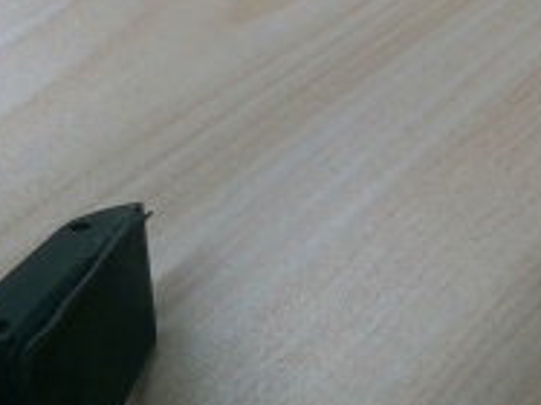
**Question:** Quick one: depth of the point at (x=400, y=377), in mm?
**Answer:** Around 103 millimetres.

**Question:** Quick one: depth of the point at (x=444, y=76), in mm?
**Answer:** Around 131 millimetres.

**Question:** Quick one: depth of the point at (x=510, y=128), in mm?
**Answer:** Around 124 millimetres.

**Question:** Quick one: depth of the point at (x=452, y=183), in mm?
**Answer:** Around 119 millimetres.

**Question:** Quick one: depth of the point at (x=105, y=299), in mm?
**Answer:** Around 79 millimetres.

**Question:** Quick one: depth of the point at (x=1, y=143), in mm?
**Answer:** Around 131 millimetres.

